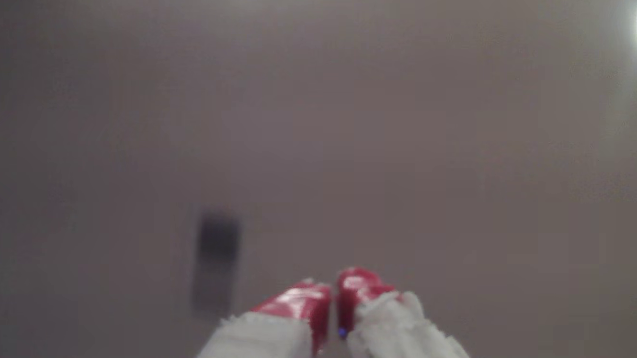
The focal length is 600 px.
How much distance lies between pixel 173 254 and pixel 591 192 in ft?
1.257

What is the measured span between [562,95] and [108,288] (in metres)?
0.442

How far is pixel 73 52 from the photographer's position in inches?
18.56

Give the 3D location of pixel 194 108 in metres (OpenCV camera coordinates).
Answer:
(-0.102, -0.058, 0.480)

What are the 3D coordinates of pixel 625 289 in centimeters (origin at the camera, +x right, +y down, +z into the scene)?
(31.1, 11.2, 50.5)

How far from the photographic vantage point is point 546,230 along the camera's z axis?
49.8 centimetres

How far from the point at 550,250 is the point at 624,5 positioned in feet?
0.862

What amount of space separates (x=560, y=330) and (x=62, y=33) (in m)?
0.533

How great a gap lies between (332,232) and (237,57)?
0.541 feet

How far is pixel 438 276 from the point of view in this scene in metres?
0.493

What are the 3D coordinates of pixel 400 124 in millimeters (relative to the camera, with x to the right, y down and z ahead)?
(68, -45, 489)

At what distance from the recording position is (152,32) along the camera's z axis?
47.5 cm

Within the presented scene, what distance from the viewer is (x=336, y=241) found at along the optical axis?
489mm

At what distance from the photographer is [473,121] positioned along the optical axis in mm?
493

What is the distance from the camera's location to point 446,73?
0.491 metres

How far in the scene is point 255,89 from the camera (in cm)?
48.2

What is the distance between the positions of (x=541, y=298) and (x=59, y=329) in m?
0.442

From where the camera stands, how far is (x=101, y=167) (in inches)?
18.79
